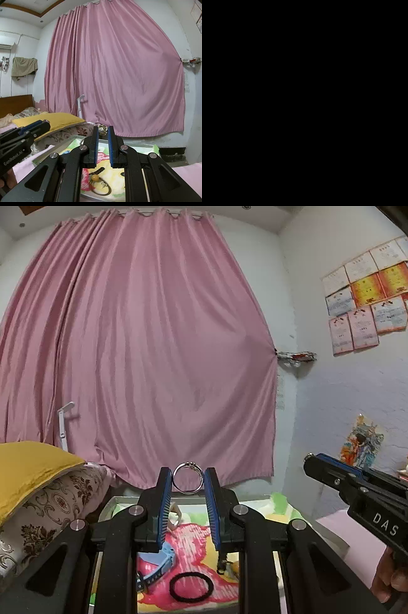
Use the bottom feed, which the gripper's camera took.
Operator: What's the length of the vector from the shallow tray seen at [121, 501] to the spot at [312, 466]?
1: 0.3 m
2: 0.6 m
Robot: 1: 0.3 m
Operator: What is the Euclidean distance between the spot at [150, 435] and the spot at [185, 394]?
1: 0.1 m
2: 0.2 m
3: 0.4 m
Robot: 3: 0.4 m
Operator: How much extra depth does the spot at [185, 394] have over the spot at [173, 524]?
1: 1.0 m
2: 3.2 m
3: 1.8 m
4: 0.6 m
Robot: 1: 1.0 m
Operator: Which of the spot at [156, 332] and the shallow tray seen at [121, 501] is the camera farther from?
1: the spot at [156, 332]
2: the shallow tray seen at [121, 501]
Robot: 1: the spot at [156, 332]
Operator: How much more distant from the viewpoint is the spot at [296, 376] than the spot at [312, 466]?
1: 1.3 m
2: 0.9 m
Robot: 1: 1.3 m
Operator: What's the 3D distance the spot at [245, 322] to the spot at [173, 524]?
1: 2.7 m
2: 1.4 m
Robot: 2: 1.4 m
